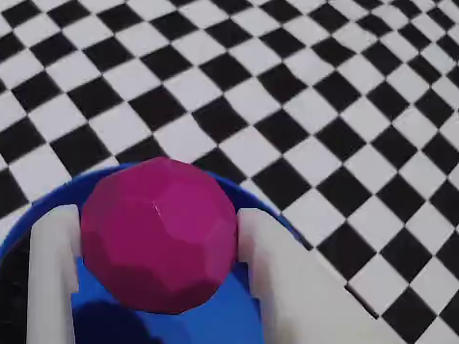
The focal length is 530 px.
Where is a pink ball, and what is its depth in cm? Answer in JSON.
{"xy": [160, 220], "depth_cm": 11.0}
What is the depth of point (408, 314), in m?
0.18
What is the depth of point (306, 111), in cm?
24.4
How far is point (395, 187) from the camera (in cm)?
22.2
